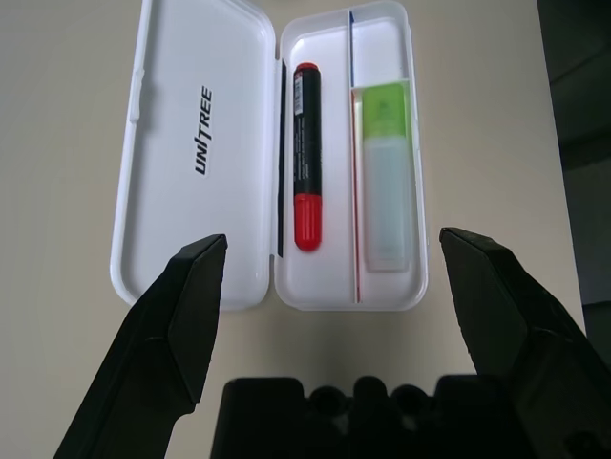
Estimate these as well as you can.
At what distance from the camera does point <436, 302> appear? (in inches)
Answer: 8 inches
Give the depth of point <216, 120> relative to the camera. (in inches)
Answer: 9 inches
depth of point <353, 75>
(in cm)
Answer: 25 centimeters
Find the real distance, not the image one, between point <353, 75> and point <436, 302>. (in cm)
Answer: 15 centimeters
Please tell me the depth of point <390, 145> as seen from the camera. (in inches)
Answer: 9 inches
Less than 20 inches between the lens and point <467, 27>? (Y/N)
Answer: Y
